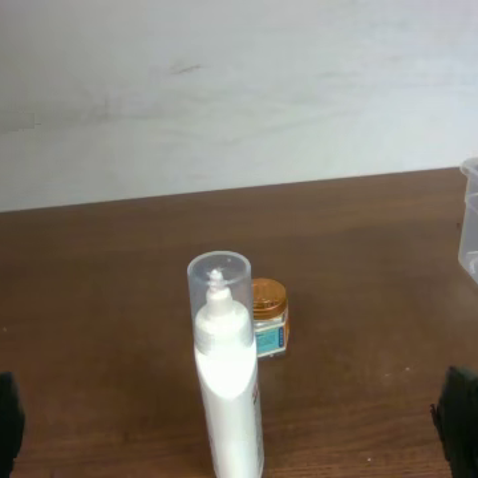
Please estimate how far the bottle @ (x=219, y=270) lies ahead of the gripper tips along its pointing axis.
Answer: Roughly 3.8 in
From the jaws, how far left or right is the small jar @ (x=268, y=291)?
Answer: Right by 1.0 in
teleop check: sideways distance from claw to the bottle @ (x=219, y=270)?
Answer: Left by 0.2 in
Teleop check — nudging the hand 3.5 in forward, would it still be short of the small jar @ (x=268, y=291)? Yes or no?
Answer: Yes
